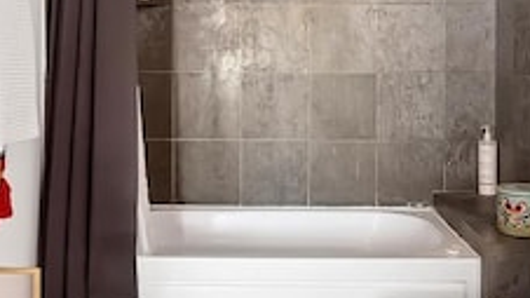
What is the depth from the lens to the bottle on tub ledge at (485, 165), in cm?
310.2
